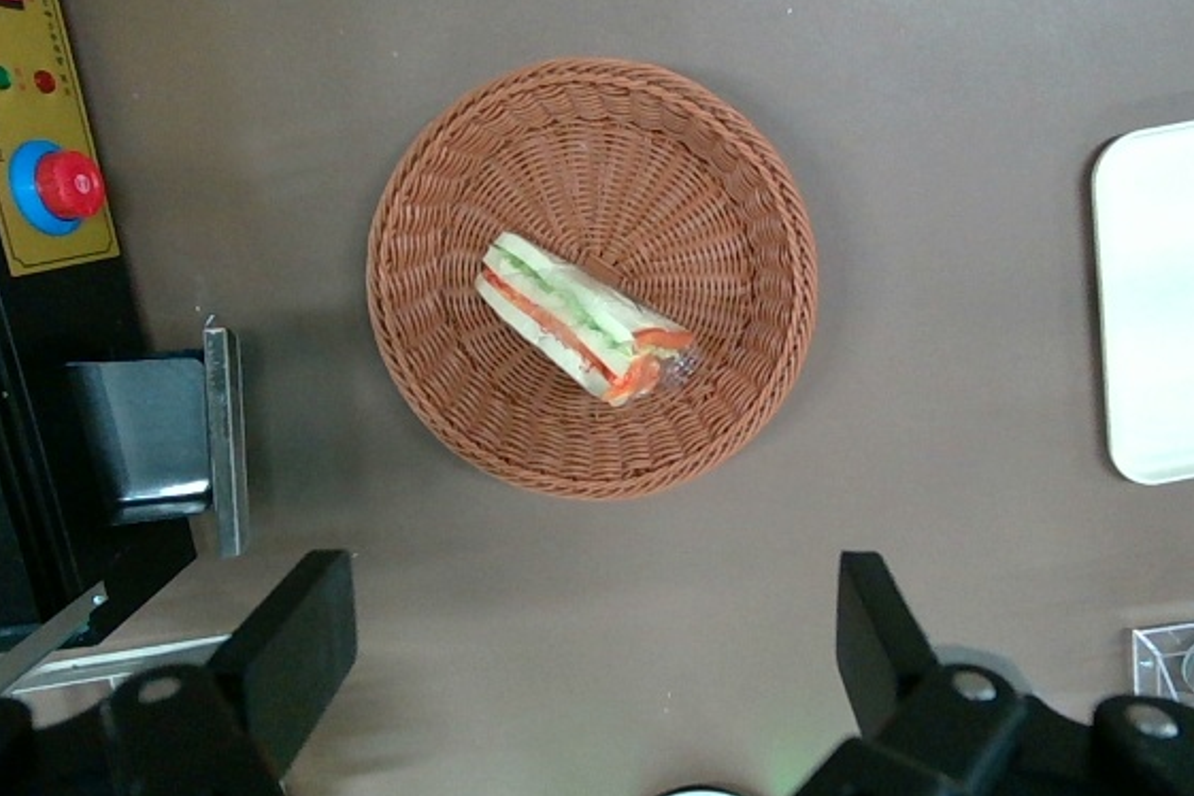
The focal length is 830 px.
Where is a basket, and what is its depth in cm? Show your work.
Location: (607, 160)
Edges: (367, 277), (816, 277)
Apparent span = 816 - 367 = 449 px
Physical span: about 29.1 cm
Distance = focal length * physical span / apparent span = 830 * 29.1 / 449 = 53.8 cm
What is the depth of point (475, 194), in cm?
56.5
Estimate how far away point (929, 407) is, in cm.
61.6
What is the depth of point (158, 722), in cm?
9.8
